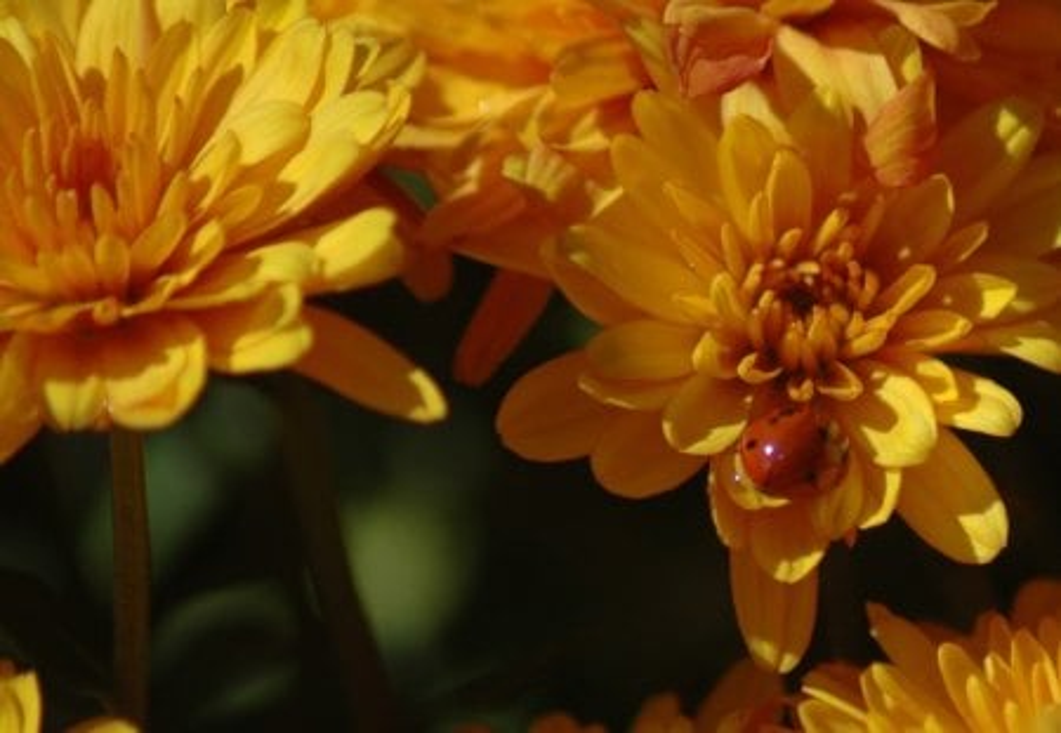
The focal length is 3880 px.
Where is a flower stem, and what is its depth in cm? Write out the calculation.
Position in the image: (130, 573)
Edges: (126, 430), (133, 720)
Size in pixels = √((133 - 126)² + (720 - 430)²) = 290 px
True size ≈ 1.8 cm
Distance from the camera = focal length × true size / size in pixels = 3880 × 1.8 / 290 = 24.1 cm
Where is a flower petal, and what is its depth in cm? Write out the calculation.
Position in the image: (368, 371)
Edges: (305, 319), (444, 415)
Size in pixels = √((444 - 305)² + (415 - 319)²) = 169 px
True size ≈ 1.0 cm
Distance from the camera = focal length × true size / size in pixels = 3880 × 1.0 / 169 = 23.0 cm
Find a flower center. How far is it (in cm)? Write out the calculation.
Position in the image: (807, 305)
Edges: (788, 392), (840, 208)
Size in pixels = √((840 - 788)² + (392 - 208)²) = 191 px
True size ≈ 1.2 cm
Distance from the camera = focal length × true size / size in pixels = 3880 × 1.2 / 191 = 24.4 cm
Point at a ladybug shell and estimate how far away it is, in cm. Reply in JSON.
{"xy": [783, 446], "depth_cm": 23.7}
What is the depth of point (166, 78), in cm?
24.2
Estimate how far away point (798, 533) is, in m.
0.245
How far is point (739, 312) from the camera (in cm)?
24.7
